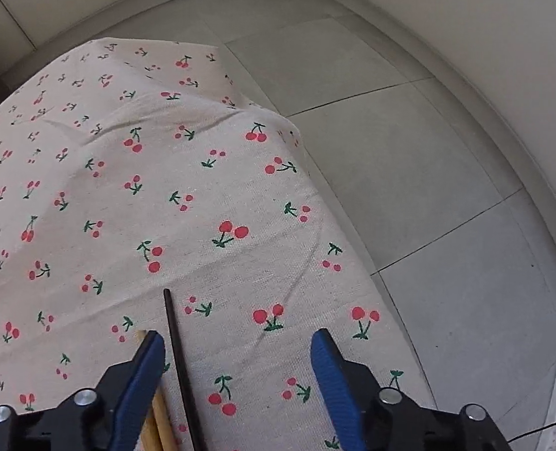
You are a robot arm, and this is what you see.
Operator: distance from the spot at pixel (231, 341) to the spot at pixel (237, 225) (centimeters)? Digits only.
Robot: 5.5
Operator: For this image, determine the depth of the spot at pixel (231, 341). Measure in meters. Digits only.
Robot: 0.127
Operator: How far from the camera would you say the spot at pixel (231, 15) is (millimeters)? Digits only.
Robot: 691
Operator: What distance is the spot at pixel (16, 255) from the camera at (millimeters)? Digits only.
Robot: 139
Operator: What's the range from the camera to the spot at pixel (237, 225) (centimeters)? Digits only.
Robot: 14.9
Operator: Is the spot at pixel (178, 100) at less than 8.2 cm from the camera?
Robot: No
